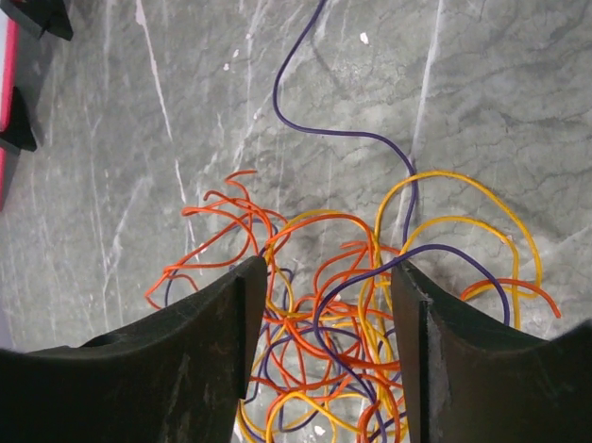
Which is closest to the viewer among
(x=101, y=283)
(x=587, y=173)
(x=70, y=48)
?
(x=587, y=173)

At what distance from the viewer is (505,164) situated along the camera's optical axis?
0.15m

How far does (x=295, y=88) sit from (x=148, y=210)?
17.3 cm

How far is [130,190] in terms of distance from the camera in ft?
1.12

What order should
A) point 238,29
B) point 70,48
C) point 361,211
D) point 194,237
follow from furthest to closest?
1. point 70,48
2. point 194,237
3. point 238,29
4. point 361,211

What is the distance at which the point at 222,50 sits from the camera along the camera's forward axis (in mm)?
242

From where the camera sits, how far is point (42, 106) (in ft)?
1.36

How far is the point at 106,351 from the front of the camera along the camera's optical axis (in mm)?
69

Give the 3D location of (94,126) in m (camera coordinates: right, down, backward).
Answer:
(-0.165, -0.078, -0.357)

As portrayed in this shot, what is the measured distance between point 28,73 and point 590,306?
48.7 centimetres

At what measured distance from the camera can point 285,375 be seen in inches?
10.06

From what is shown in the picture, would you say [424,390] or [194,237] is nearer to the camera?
[424,390]

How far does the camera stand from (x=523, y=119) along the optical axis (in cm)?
14.5

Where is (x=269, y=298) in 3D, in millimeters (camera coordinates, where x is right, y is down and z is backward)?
(-15, 46, -251)

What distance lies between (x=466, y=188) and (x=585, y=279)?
0.06 m

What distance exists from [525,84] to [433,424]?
0.13 metres

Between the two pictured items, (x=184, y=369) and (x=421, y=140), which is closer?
(x=184, y=369)

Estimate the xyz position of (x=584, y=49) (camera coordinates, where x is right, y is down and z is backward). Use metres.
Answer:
(0.098, -0.059, -0.128)

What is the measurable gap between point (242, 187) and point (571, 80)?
179mm

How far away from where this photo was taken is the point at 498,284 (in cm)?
16.2

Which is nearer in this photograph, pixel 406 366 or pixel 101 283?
pixel 406 366

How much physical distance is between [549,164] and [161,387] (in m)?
0.15

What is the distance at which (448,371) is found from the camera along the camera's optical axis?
0.06 metres
